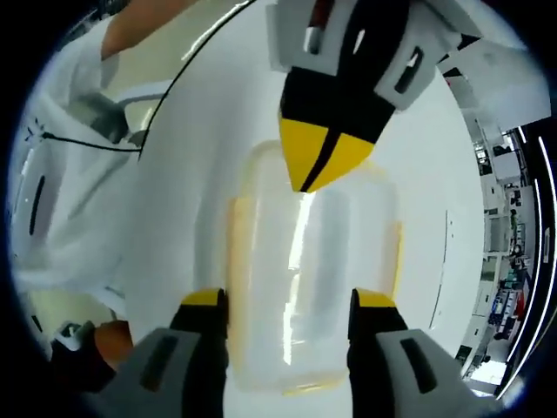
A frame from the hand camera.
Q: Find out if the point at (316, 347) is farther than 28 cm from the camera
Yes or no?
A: no
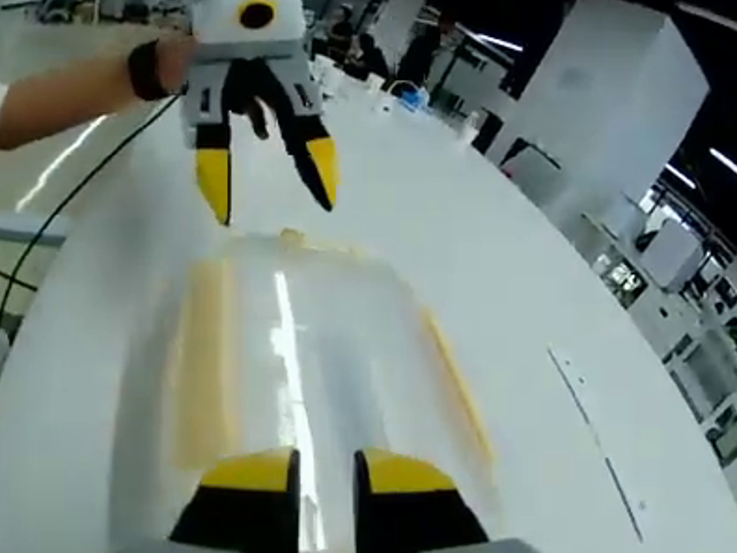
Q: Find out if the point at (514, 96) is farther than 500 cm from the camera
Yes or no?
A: no
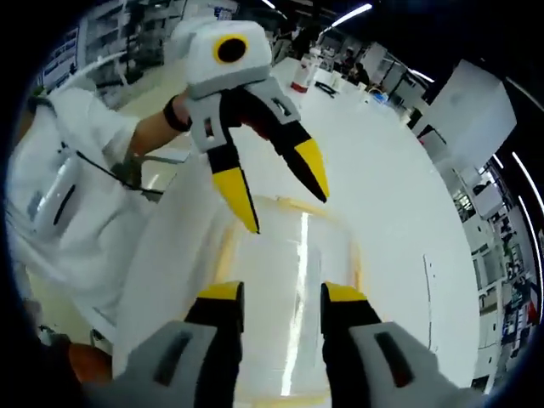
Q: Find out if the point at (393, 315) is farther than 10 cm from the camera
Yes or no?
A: yes
